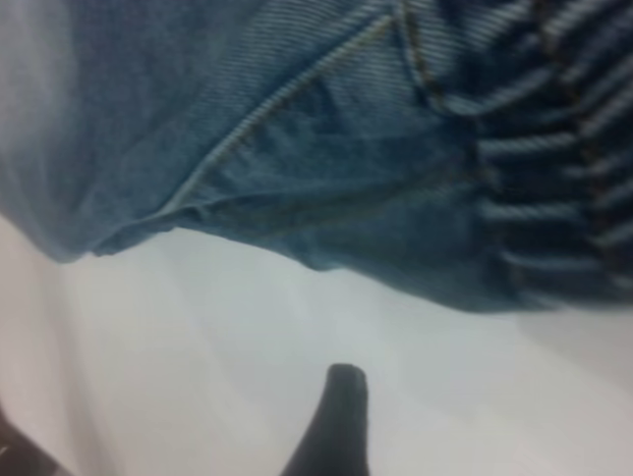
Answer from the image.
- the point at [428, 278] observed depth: 150mm
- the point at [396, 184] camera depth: 144mm
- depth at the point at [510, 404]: 165mm
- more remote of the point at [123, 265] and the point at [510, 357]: the point at [123, 265]
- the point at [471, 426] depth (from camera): 178mm
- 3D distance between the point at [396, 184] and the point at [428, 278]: 24mm
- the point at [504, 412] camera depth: 167mm
